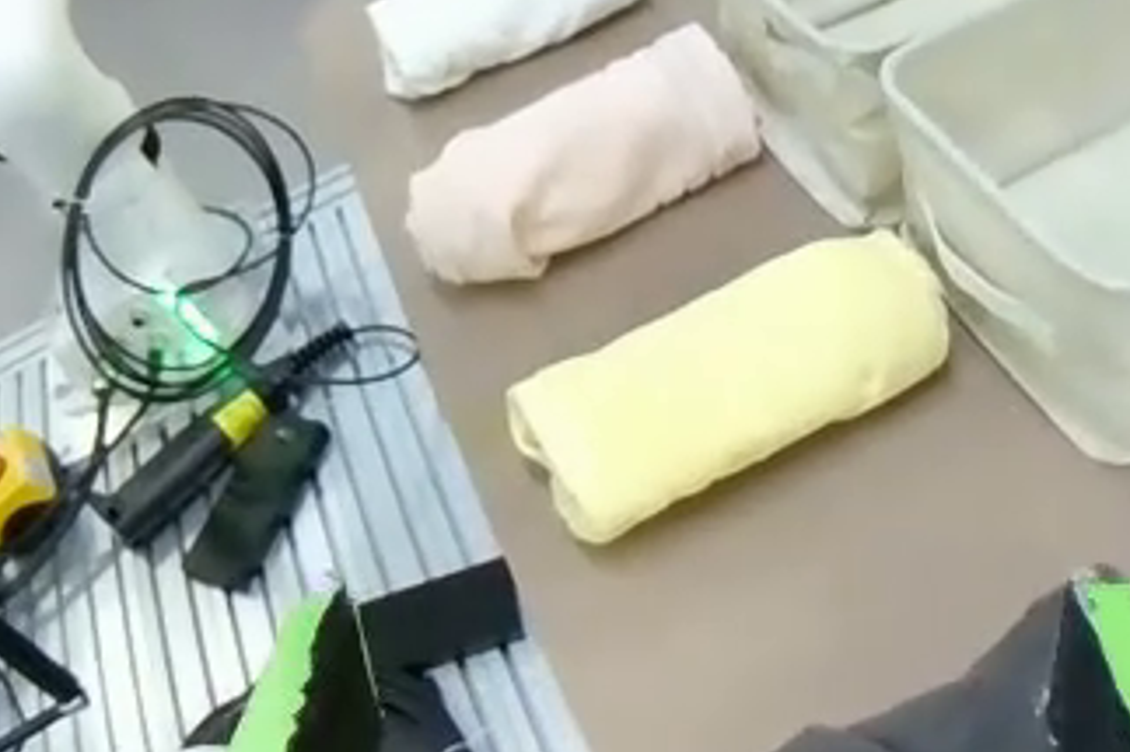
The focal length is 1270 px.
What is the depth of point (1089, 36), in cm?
73.0
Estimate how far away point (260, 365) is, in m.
1.00
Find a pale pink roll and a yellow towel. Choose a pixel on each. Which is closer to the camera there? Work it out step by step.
Pale pink roll: at (627, 141), depth: about 78.6 cm
Yellow towel: at (837, 327), depth: about 63.8 cm
Depths: 63.8 < 78.6
Answer: yellow towel
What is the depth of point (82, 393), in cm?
102.8
